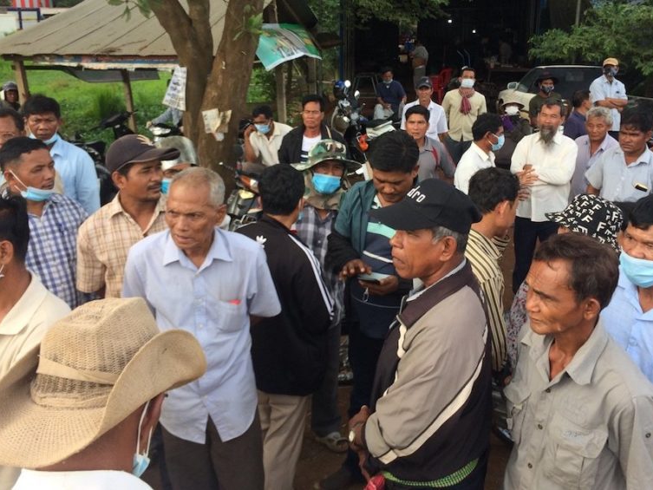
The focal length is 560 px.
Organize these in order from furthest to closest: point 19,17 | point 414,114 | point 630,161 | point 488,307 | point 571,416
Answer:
point 19,17
point 414,114
point 630,161
point 488,307
point 571,416

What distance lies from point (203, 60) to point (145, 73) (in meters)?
9.54

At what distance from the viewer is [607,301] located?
199 cm

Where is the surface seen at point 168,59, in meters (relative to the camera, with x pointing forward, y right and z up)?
(8.00, -2.23, 2.63)

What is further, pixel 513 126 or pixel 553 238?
pixel 513 126

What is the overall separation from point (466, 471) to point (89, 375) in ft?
5.01

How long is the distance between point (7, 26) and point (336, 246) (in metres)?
34.4

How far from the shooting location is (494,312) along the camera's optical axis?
2.56 m

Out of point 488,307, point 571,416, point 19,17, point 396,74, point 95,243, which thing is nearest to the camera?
point 571,416

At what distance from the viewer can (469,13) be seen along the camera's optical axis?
77.8ft

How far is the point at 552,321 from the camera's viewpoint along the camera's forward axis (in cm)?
200

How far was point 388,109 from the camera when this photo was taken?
12.7 metres

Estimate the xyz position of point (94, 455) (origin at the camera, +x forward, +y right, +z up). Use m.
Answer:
(1.42, -0.58, -0.53)

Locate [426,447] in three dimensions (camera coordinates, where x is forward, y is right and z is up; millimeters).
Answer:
(2102, 379, -766)

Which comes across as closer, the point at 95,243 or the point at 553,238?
the point at 553,238

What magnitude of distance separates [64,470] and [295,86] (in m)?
14.9

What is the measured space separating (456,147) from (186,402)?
6.86 metres

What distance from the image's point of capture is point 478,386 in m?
2.15

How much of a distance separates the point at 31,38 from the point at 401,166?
27.7 feet

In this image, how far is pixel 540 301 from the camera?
202 centimetres

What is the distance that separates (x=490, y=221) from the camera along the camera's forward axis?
3.10 meters

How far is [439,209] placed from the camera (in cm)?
222

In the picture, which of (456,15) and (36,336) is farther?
(456,15)
